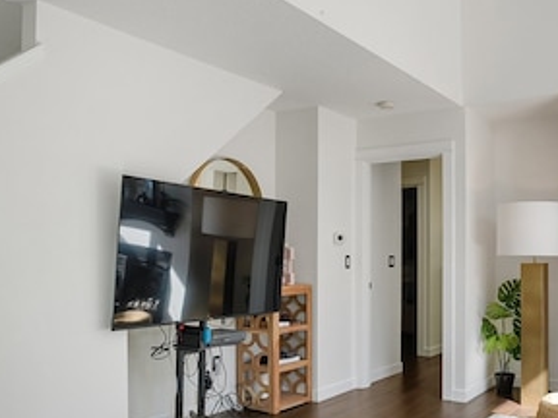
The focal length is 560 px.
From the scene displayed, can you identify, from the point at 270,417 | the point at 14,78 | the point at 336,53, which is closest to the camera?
the point at 14,78

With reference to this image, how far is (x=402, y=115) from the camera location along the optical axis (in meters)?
4.71

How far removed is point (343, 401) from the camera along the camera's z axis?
4.33m

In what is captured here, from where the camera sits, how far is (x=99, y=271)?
318cm

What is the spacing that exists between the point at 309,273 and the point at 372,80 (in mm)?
1615

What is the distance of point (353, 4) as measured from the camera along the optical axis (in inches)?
129

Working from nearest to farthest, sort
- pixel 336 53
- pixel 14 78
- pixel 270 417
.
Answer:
pixel 14 78
pixel 336 53
pixel 270 417

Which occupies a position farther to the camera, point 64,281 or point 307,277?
point 307,277

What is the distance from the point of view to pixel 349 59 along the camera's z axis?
3508 mm

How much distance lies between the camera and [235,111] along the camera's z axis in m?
3.91

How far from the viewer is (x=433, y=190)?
6.23m

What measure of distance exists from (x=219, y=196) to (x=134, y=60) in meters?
0.87

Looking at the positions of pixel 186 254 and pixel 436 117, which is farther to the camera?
pixel 436 117

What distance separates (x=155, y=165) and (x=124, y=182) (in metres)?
0.41

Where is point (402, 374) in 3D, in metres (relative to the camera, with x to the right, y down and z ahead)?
(1.21, 1.62, 5.26)

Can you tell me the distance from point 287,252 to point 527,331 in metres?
1.97

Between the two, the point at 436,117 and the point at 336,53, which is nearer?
the point at 336,53

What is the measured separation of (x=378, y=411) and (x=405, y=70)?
96.3 inches

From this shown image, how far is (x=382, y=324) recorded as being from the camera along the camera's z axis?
17.1 feet

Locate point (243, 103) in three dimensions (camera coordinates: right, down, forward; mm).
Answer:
(-203, -703, 3963)

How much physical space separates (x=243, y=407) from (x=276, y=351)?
589 mm

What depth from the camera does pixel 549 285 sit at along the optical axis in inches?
170

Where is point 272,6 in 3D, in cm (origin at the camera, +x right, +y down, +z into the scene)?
(0, -98, 287)
